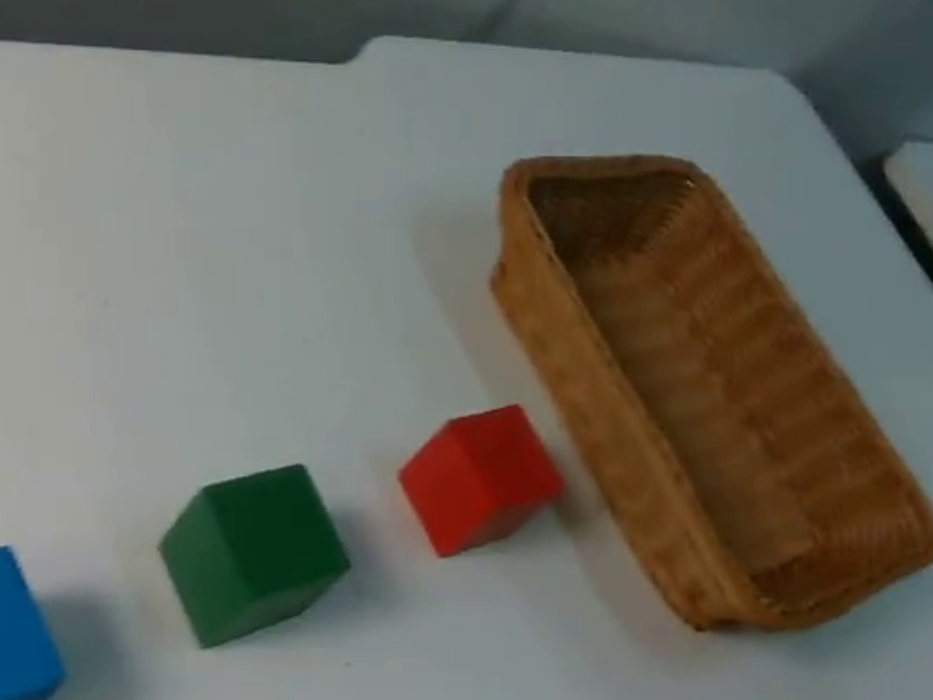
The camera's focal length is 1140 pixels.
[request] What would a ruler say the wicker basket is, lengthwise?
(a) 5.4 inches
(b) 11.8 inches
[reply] (b) 11.8 inches
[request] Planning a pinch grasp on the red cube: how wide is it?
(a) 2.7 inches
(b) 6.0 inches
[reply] (a) 2.7 inches
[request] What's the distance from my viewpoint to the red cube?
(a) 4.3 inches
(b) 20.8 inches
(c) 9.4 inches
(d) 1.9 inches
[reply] (b) 20.8 inches
